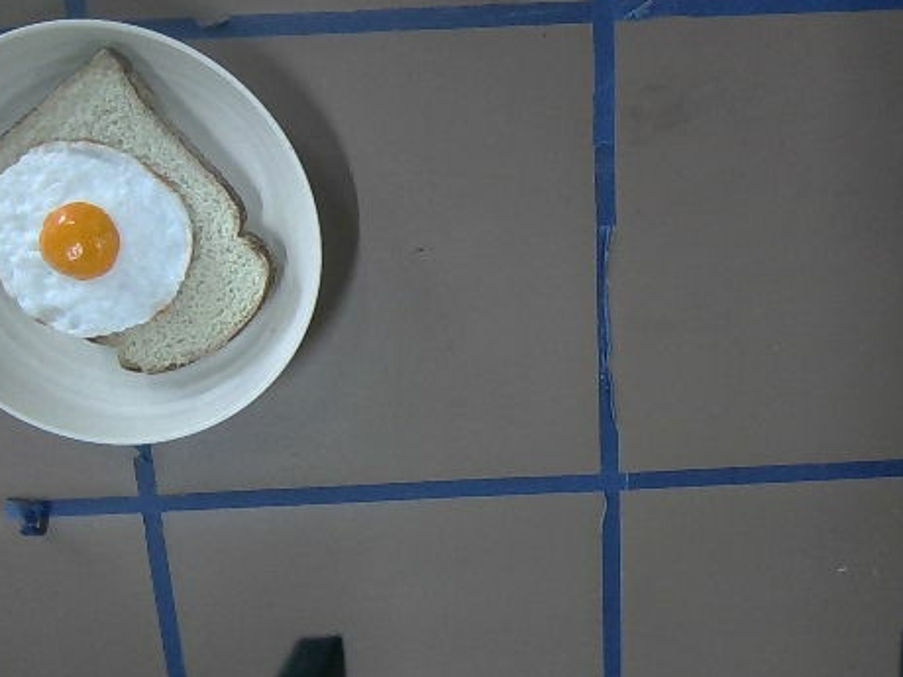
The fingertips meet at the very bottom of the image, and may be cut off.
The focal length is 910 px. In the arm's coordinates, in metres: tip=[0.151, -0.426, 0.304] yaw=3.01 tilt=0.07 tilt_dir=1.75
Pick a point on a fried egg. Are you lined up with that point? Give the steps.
Fried egg: at (89, 236)
Spot straight below the gripper: (560, 328)
Gap right in the picture ≈ -0.214 m
Gap up in the picture ≈ 0.056 m
Picture right, in the arm's axes = (cos(yaw), sin(yaw)) = (cos(3.01), sin(3.01)) = (-0.991, 0.131)
Picture up, in the arm's axes = (-sin(yaw), cos(yaw)) = (-0.131, -0.991)
Move = gap right * picture right + gap up * picture up = -0.214 * (-0.991, 0.131) + 0.056 * (-0.131, -0.991) = (0.205, -0.084) m
Target = tip + move = (0.151, -0.426) + (0.205, -0.084) = (0.356, -0.510) m
Distance to move = sqrt(0.205^2 + (-0.084)^2) = 0.222 m
Lined up (within 0.02 m)? 0.222 >= 0.02, so no
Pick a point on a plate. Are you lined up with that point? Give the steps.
Plate: at (63, 383)
Spot straight below the gripper: (560, 328)
Gap right in the picture ≈ -0.247 m
Gap up in the picture ≈ -0.018 m
Picture right, in the arm's axes = (cos(yaw), sin(yaw)) = (cos(3.01), sin(3.01)) = (-0.991, 0.131)
Picture up, in the arm's axes = (-sin(yaw), cos(yaw)) = (-0.131, -0.991)
Move = gap right * picture right + gap up * picture up = -0.247 * (-0.991, 0.131) + (-0.018) * (-0.131, -0.991) = (0.247, -0.015) m
Target = tip + move = (0.151, -0.426) + (0.247, -0.015) = (0.398, -0.441) m
Distance to move = sqrt(0.247^2 + (-0.015)^2) = 0.247 m
Lined up (within 0.02 m)? 0.247 >= 0.02, so no
